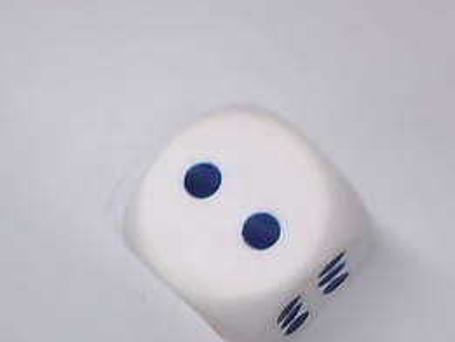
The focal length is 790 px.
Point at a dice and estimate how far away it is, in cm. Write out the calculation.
Location: (243, 217)
Endpoints: (179, 296), (318, 151)
Size in pixels = √((318 − 179)² + (296 − 151)²) = 201 px
Actual size ≈ 8.0 cm
Distance = focal length × actual size ÷ size in pixels = 790 × 8.0 ÷ 201 = 31.4 cm
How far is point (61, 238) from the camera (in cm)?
41.8
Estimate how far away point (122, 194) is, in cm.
41.9
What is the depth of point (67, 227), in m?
0.42
